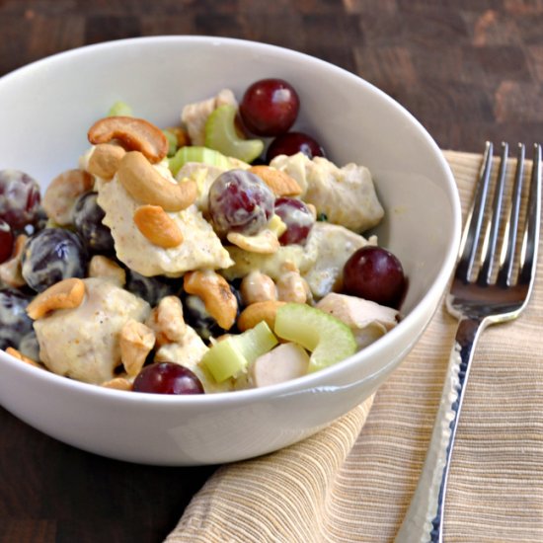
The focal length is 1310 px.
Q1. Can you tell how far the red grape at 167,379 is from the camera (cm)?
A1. Maybe 38.0 centimeters.

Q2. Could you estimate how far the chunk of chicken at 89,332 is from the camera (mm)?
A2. Somewhere near 399 millimeters.

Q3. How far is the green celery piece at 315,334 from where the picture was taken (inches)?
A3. It's 15.5 inches away.

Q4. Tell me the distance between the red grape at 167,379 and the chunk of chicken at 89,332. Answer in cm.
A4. My estimate is 3.4 centimeters.

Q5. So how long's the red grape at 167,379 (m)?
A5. About 0.019 meters, I think.

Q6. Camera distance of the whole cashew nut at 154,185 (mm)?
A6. 405 millimeters or so.

